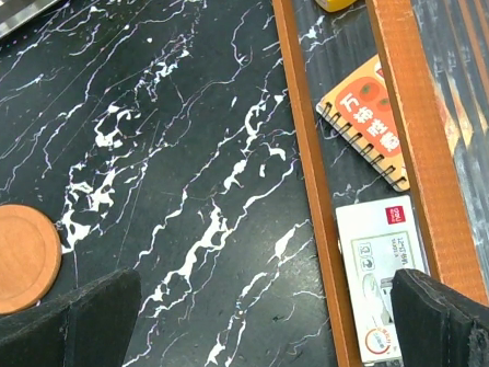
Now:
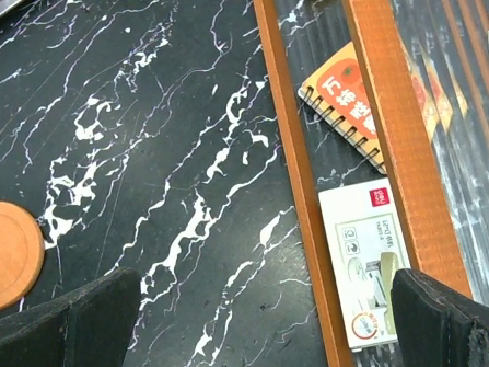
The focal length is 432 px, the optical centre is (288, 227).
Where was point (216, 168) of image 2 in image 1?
[233, 179]
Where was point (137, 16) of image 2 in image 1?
[159, 27]
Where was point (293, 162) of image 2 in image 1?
[311, 176]
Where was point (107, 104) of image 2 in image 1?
[127, 112]
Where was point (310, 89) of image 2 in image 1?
[328, 105]
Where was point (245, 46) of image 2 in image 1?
[265, 60]
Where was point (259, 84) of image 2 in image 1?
[278, 98]
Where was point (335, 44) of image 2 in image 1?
[354, 61]
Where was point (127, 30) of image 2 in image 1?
[149, 40]
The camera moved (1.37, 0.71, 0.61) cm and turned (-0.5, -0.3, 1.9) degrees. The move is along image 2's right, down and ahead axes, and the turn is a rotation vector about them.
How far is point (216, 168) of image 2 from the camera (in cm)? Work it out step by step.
In image 1: (233, 179)
Lens distortion: small
Without the rotation = (233, 179) rotated by (0.5, 0.3, -1.9) degrees = (234, 177)
Shift in x = 234 - 216 = 18 px
Pixels from centre = 234 - 288 = -54 px
Depth = (focal length * move right - pixels from centre * move ahead) / shift = (432 * 1.37 - (-54) * 0.61) / 18 = (591.84 - (-32.94)) / 18 = 624.78 / 18 = 34.7 cm
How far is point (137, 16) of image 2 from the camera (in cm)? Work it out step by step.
In image 1: (159, 27)
Lens distortion: small
Without the rotation = (159, 27) rotated by (0.5, 0.3, -1.9) degrees = (154, 27)
Shift in x = 154 - 137 = 17 px
Pixels from centre = 154 - 288 = -134 px
Depth = (focal length * move right - pixels from centre * move ahead) / shift = (432 * 1.37 - (-134) * 0.61) / 17 = (591.84 - (-81.74)) / 17 = 673.58 / 17 = 39.6 cm
